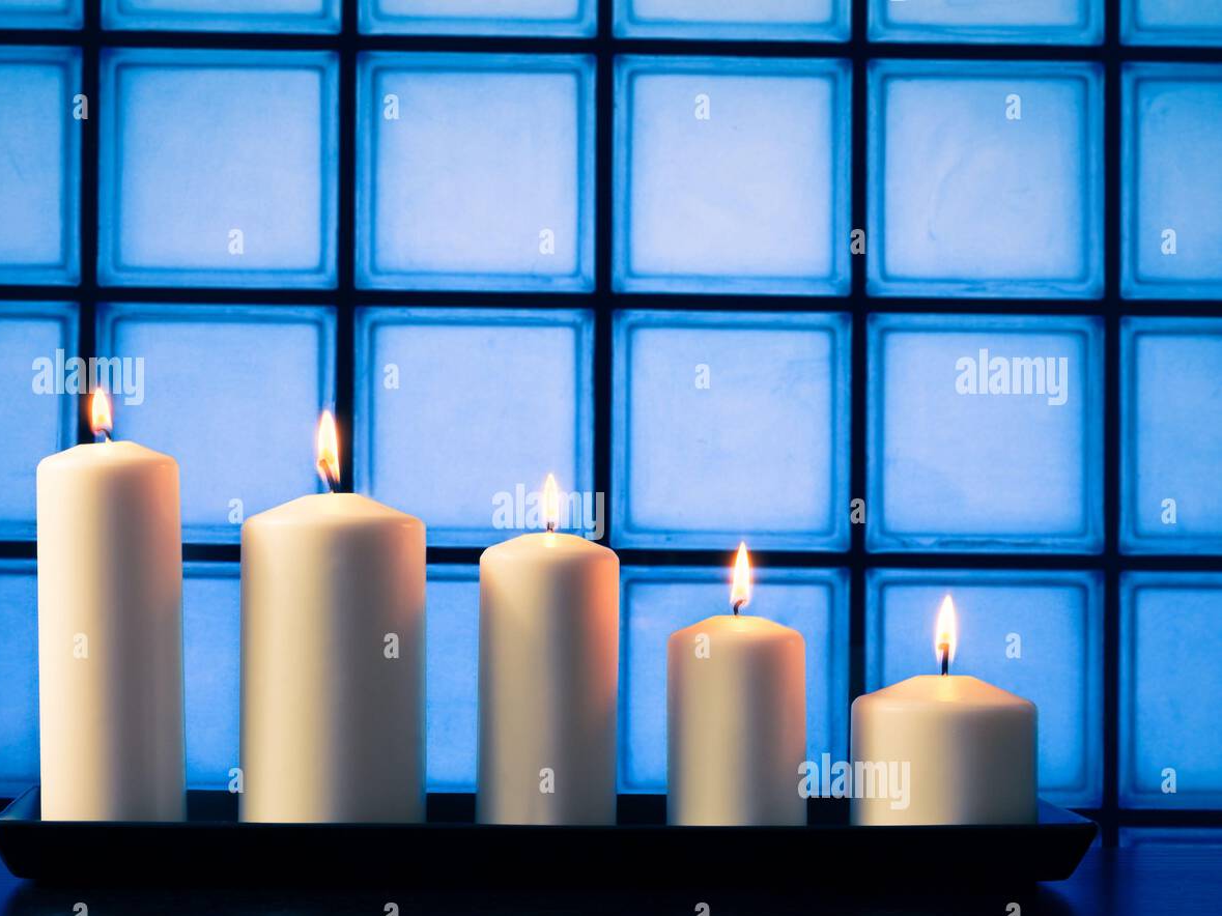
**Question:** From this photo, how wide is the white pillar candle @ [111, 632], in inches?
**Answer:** ~3.0 inches.

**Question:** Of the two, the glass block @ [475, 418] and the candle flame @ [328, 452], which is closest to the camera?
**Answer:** The candle flame.

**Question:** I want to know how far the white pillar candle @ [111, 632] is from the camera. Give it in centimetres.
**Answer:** ~99.3 centimetres.

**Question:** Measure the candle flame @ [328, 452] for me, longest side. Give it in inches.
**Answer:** ~1.8 inches.

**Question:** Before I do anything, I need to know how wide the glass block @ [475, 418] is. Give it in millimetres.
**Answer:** ~178 millimetres.

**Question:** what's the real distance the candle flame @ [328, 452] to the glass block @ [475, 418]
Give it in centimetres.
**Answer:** ~24.1 centimetres.

